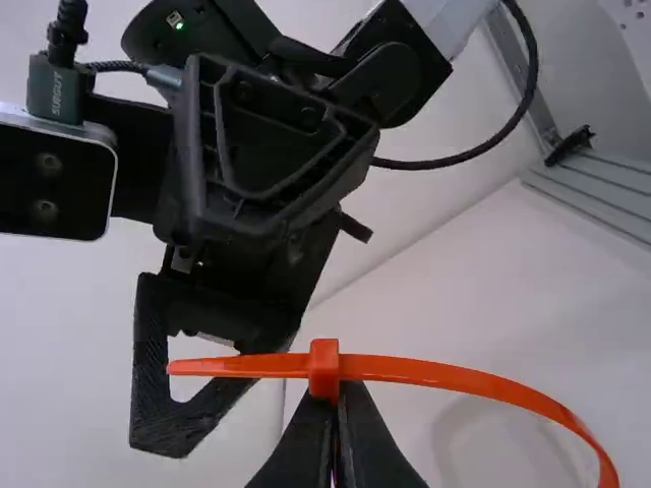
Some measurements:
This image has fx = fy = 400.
Input: From this vantage point, how far off is the surface at x=386, y=65, in centimetres?
Output: 21.3
Input: Farther one, the surface at x=145, y=168 or the surface at x=612, y=445?
Output: surface at x=612, y=445
Input: Is the surface at x=235, y=389 more in the foreground than the surface at x=62, y=431?
Output: Yes.
Input: What's the camera depth reading for the surface at x=66, y=75, in centimetres?
Output: 13.7
Input: the depth at the surface at x=350, y=172, in centimetres?
Output: 12.1
Input: how far is the surface at x=350, y=172 from the surface at x=66, y=75 in real life
[centimetres]
Output: 10.6
